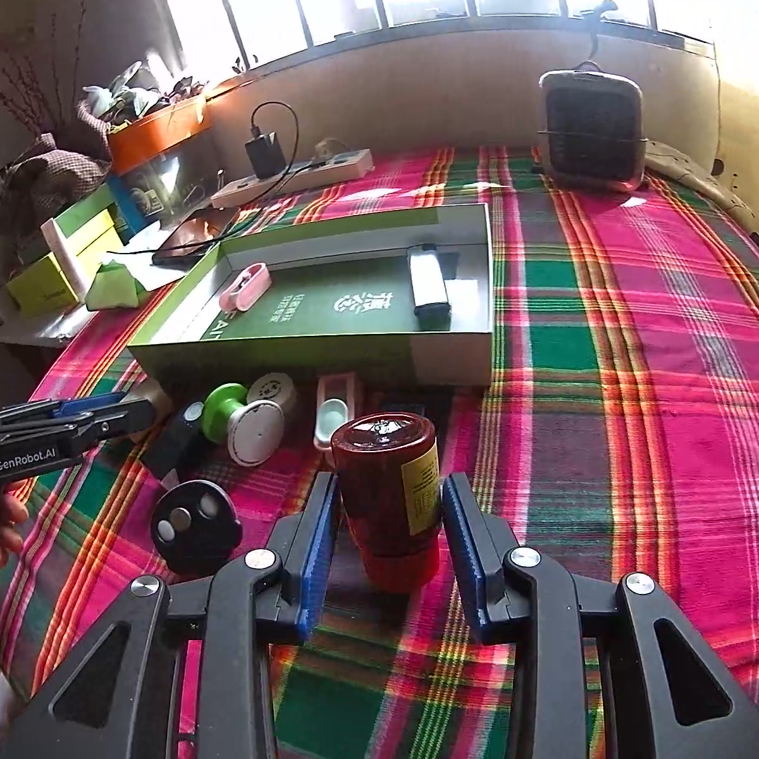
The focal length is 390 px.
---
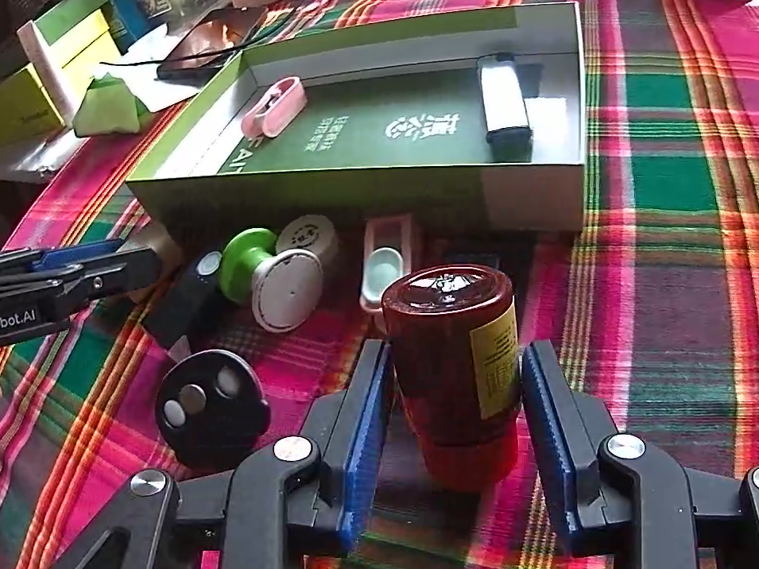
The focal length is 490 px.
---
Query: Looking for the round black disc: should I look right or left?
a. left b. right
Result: a
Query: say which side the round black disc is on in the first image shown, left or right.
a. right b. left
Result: b
